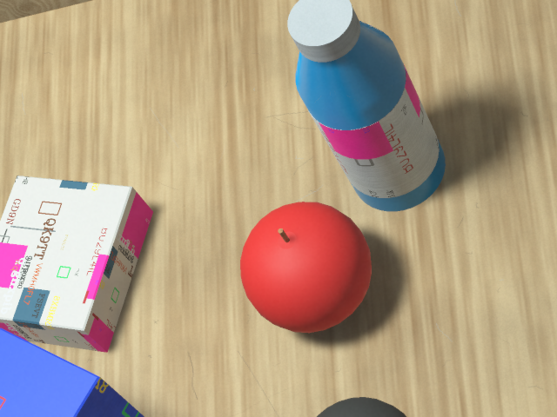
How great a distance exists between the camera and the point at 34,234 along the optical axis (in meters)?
0.81

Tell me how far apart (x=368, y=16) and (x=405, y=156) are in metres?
0.13

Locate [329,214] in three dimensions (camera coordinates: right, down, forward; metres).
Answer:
(0.024, 0.003, 0.733)

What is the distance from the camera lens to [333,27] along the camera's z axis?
0.67 metres

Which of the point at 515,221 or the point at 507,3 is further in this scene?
the point at 507,3

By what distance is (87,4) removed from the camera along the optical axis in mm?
913

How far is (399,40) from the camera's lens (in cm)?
82.9

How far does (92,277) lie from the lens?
30.82 inches

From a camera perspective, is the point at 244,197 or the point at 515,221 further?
the point at 244,197

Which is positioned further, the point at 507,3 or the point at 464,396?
the point at 507,3

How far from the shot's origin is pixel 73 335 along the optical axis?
30.83 inches

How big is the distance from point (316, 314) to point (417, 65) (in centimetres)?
16.7

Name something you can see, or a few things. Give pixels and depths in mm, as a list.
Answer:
- bottle [365,105]: 697 mm

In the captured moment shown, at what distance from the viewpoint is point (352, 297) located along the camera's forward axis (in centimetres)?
72.9

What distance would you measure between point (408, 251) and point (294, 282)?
0.08 metres

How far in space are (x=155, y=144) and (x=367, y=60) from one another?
7.72 inches

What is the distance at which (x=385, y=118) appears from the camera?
0.71 metres

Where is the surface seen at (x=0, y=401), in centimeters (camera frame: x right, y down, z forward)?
(-12.3, 8.6, 68.1)
